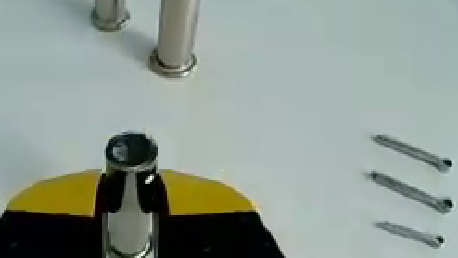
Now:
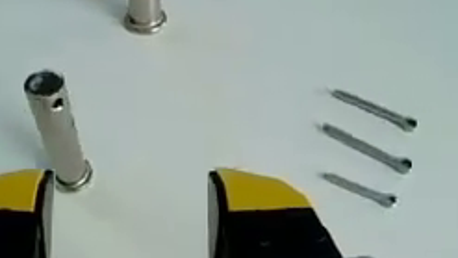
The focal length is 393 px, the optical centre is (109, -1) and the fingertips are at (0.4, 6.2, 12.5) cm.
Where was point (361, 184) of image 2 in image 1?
[412, 228]
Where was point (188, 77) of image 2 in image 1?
[228, 126]
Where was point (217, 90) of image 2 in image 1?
[261, 139]
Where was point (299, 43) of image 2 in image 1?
[333, 86]
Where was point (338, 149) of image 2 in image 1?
[386, 195]
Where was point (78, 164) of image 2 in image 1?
[134, 235]
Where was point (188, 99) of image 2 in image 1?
[232, 151]
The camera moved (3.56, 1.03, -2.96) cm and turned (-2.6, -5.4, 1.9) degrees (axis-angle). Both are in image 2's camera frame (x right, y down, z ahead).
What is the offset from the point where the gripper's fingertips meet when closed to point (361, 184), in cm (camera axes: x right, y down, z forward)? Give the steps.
Same point in image 1: (412, 228)
Lens distortion: too large to triangulate
Depth by eye ≈ 13.6 cm
Right of the camera ≈ 11.4 cm
Down from the camera ≈ 8.3 cm
From the fingertips = (right, down, depth) − fingertips = (11.4, 8.3, 13.6) − (0.4, 6.2, 12.5) = (11.0, 2.1, 1.1) cm
Would closing now pinch that exact spot? no
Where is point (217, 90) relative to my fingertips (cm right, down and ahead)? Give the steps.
Same point in image 1: (261, 139)
Lens distortion: too large to triangulate
Depth by eye ≈ 19.5 cm
Right of the camera ≈ 5.6 cm
Down from the camera ≈ 4.7 cm
From the fingertips = (right, down, depth) − fingertips = (5.6, 4.7, 19.5) − (0.4, 6.2, 12.5) = (5.2, -1.5, 7.0) cm
Would closing now pinch that exact spot? no
